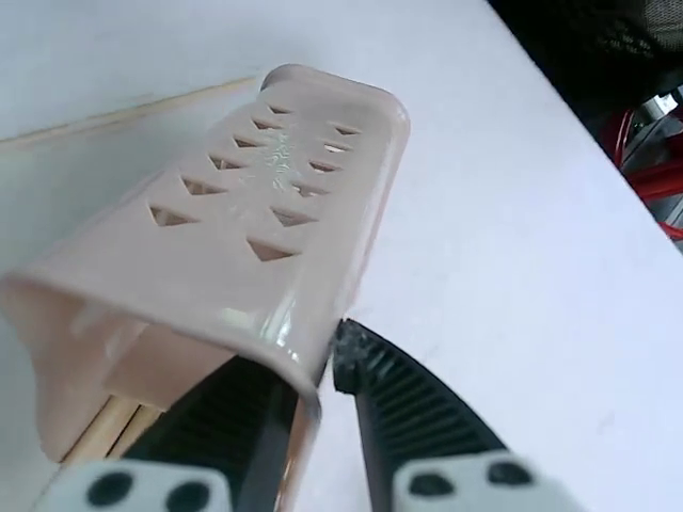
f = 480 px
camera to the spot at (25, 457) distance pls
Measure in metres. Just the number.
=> 0.262
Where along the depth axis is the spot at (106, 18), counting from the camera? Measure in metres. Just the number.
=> 0.314
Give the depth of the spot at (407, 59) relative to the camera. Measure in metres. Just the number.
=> 0.372
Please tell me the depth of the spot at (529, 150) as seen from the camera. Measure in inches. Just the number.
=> 15.7
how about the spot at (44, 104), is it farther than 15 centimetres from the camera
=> yes
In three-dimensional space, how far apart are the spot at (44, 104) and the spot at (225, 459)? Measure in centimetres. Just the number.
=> 29.3
